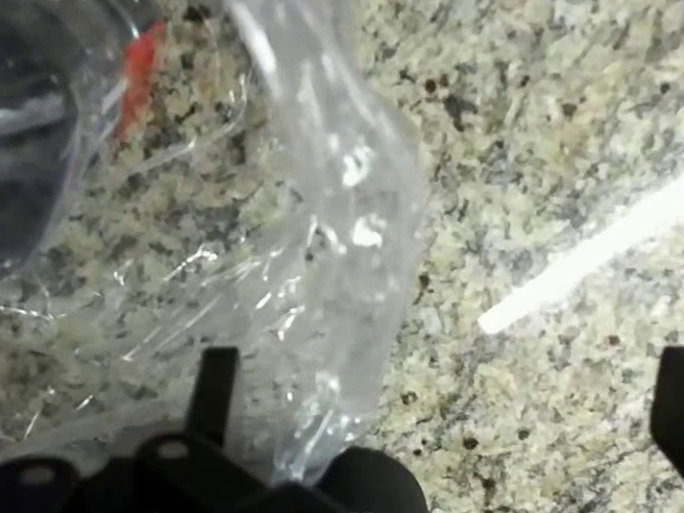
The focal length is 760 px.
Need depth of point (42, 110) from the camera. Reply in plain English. Roughly 6.0 inches.
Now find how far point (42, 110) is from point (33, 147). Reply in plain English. About 0.3 inches.
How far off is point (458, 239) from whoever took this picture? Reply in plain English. Close to 11.6 inches.
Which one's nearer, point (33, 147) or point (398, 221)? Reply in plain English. I'd say point (33, 147).
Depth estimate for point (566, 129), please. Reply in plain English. 11.1 inches, roughly.
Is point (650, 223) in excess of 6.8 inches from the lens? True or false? True
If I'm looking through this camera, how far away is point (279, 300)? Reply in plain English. The camera is 11.9 inches from point (279, 300).
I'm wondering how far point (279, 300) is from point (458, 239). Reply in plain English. That's roughly 2.9 inches.
